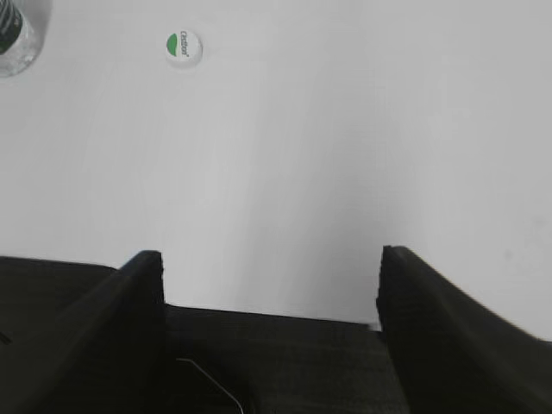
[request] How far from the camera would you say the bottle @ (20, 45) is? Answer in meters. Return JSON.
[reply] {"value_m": 0.341}
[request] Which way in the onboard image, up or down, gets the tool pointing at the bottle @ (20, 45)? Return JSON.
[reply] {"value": "up"}
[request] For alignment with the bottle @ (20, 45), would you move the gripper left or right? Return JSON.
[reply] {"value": "left"}
